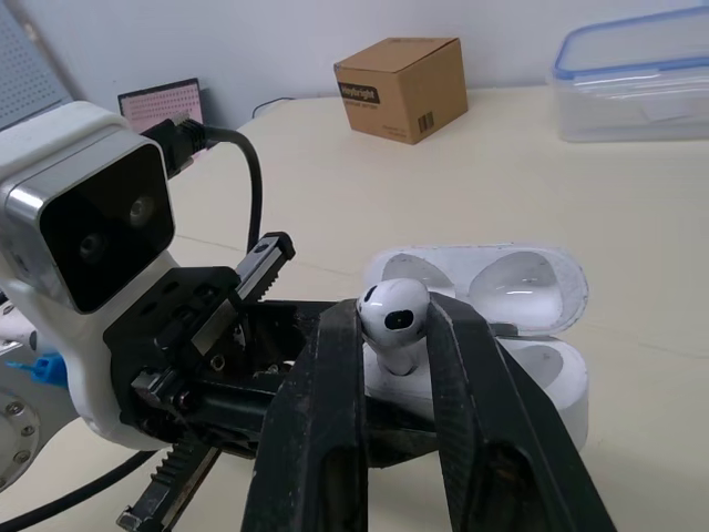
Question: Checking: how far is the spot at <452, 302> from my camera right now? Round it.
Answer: 4 in

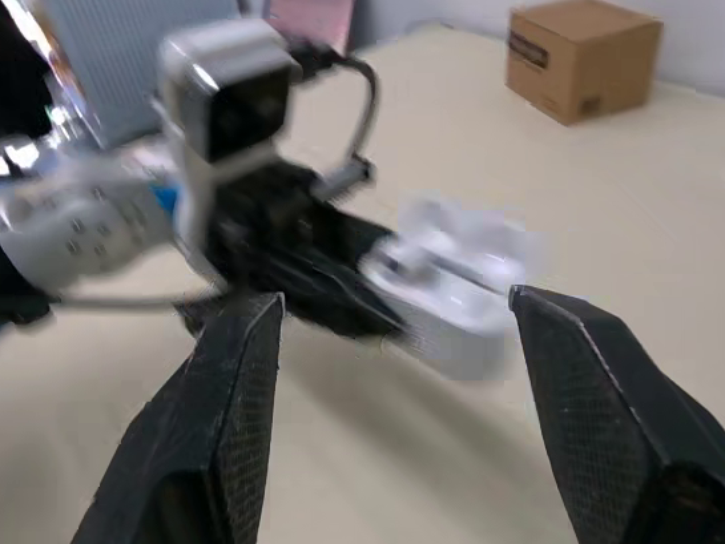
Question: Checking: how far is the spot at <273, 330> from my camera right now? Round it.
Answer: 4 in

